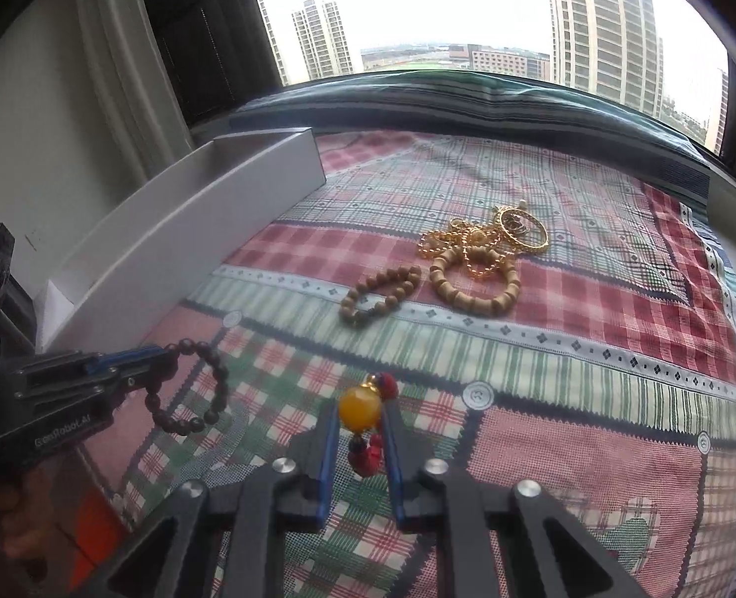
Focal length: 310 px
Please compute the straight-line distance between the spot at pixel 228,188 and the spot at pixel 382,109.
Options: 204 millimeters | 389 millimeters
389 millimeters

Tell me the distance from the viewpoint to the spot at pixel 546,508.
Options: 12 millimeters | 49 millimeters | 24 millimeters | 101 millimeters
49 millimeters

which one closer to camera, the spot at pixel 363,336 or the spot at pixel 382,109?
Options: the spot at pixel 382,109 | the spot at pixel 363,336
the spot at pixel 363,336

